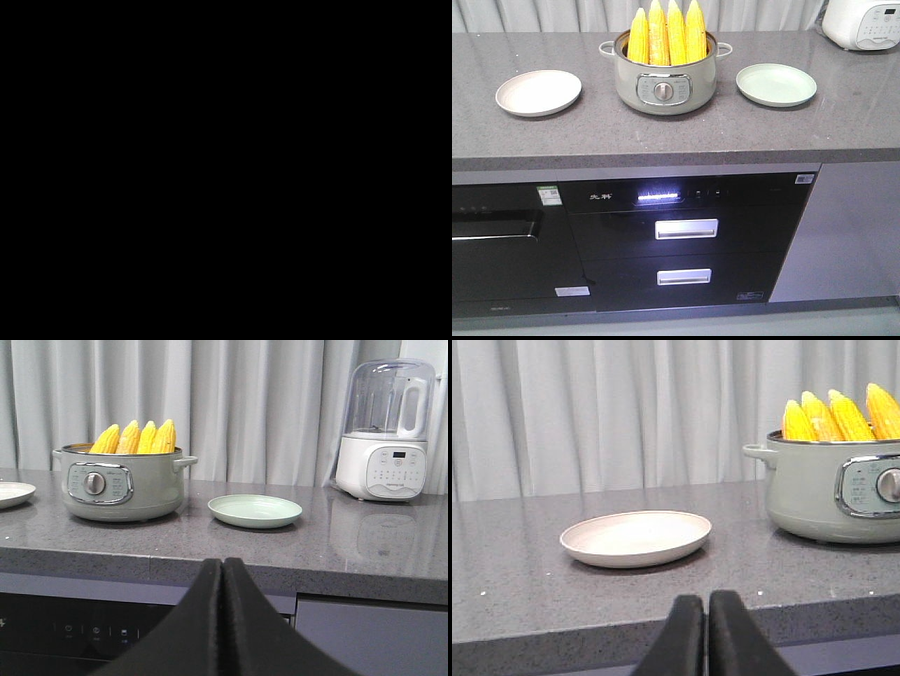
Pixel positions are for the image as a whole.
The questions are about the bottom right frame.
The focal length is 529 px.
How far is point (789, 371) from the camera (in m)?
1.087
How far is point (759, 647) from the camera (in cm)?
9.2
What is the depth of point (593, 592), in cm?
56.5
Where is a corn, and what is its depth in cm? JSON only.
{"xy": [844, 418], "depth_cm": 78.1}
